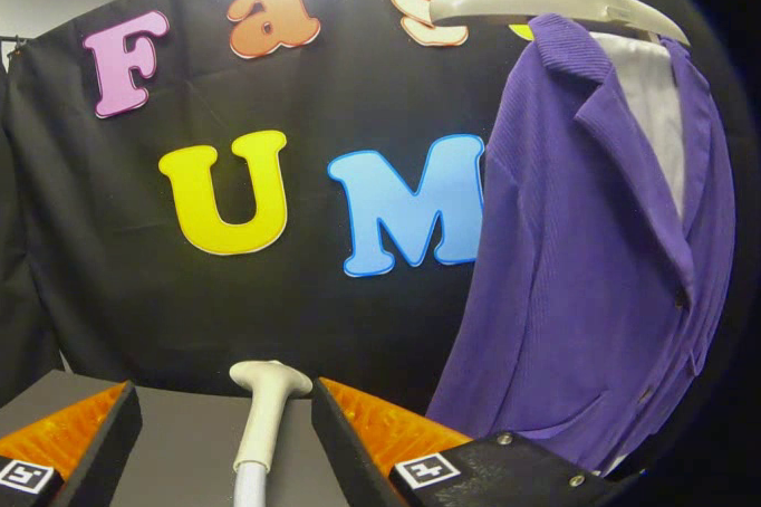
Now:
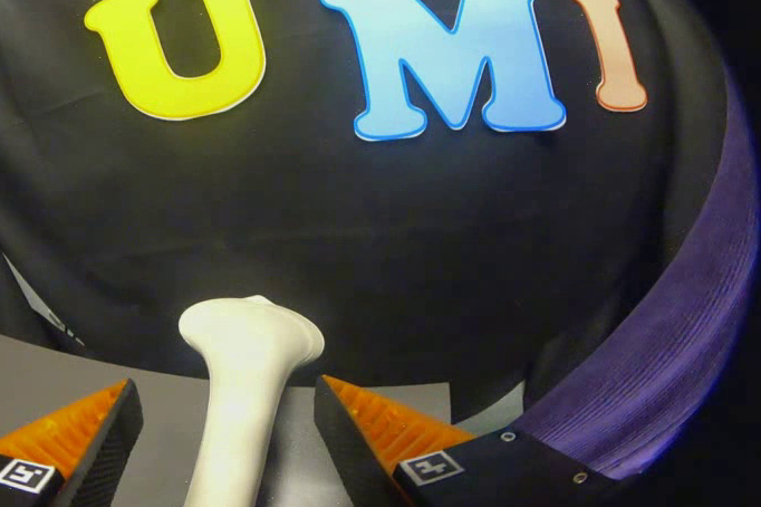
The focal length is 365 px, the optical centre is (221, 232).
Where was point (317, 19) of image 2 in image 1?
[325, 185]
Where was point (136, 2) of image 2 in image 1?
[200, 159]
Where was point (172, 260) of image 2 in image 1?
[197, 357]
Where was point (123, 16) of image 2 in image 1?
[189, 168]
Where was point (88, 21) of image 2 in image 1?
[162, 166]
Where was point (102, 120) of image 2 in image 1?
[161, 244]
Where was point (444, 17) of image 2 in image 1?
[412, 183]
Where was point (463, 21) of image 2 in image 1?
[425, 185]
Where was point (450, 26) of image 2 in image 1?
[415, 190]
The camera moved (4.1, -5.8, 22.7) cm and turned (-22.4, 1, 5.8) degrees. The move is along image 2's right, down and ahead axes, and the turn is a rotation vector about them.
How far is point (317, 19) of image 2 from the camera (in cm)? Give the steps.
Match in image 1: (325, 185)
Lens distortion: too large to triangulate
Estimated depth ≈ 44.2 cm
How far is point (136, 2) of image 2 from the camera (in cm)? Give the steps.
Match in image 1: (200, 159)
Lens distortion: too large to triangulate
Estimated depth ≈ 49.1 cm
